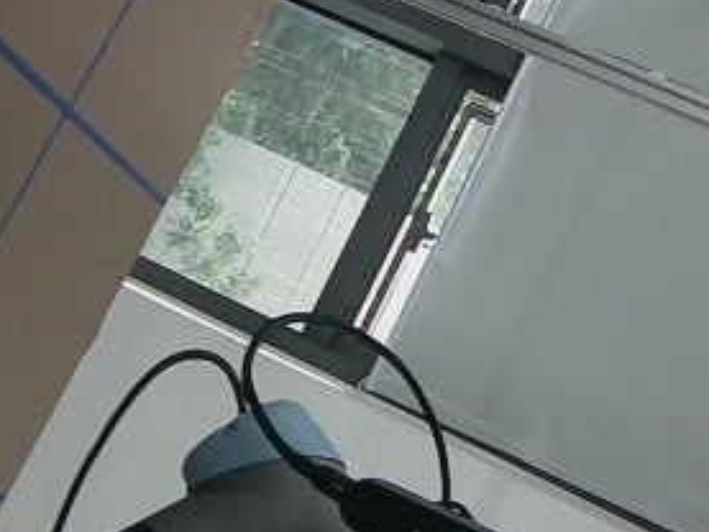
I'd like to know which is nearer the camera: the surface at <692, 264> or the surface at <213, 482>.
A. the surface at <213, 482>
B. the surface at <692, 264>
A. the surface at <213, 482>
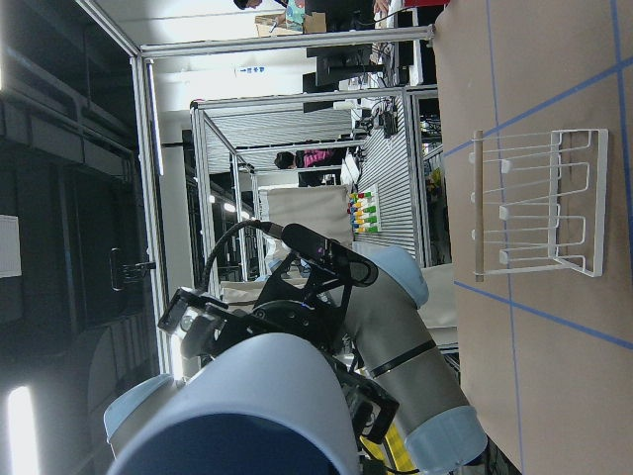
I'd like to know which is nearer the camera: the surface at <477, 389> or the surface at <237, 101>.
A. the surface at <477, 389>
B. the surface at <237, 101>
A. the surface at <477, 389>
